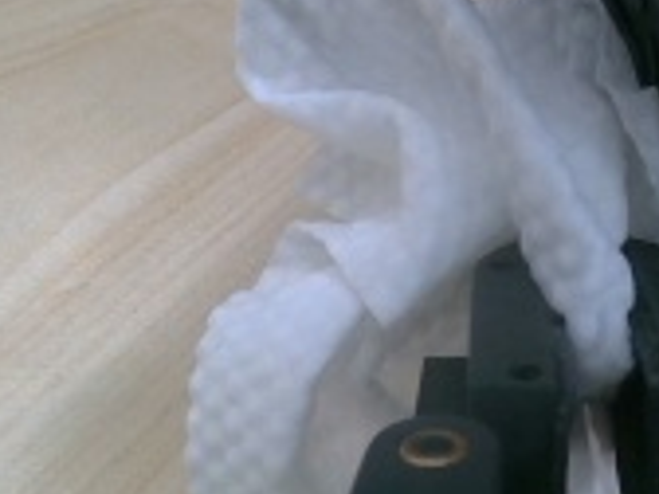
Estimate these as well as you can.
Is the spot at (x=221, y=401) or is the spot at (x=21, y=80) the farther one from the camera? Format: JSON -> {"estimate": "spot at (x=21, y=80)"}
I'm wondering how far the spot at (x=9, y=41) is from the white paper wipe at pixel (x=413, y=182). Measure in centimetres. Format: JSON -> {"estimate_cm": 10.5}
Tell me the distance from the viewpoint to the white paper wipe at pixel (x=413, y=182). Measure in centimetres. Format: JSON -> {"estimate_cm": 9.9}
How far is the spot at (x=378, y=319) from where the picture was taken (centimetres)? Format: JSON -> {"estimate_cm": 10.3}
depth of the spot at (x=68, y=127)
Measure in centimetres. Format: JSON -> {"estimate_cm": 16.7}
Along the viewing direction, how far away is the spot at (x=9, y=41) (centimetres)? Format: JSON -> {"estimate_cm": 17.3}
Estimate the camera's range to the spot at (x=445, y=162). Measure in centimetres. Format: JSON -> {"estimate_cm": 9.7}
